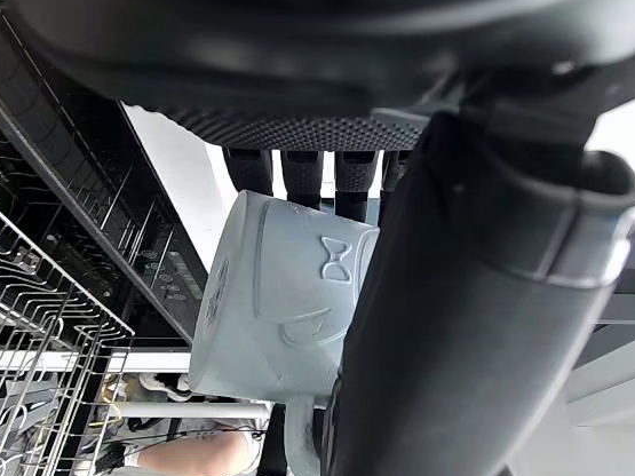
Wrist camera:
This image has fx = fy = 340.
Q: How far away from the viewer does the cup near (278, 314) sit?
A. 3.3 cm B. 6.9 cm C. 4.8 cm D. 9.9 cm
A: D
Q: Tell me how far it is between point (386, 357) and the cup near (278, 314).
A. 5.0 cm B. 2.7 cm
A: A
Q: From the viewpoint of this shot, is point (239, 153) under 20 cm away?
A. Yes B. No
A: A
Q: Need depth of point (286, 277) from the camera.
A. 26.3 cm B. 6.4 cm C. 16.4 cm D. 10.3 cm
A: D
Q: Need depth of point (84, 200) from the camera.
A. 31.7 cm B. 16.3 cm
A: A
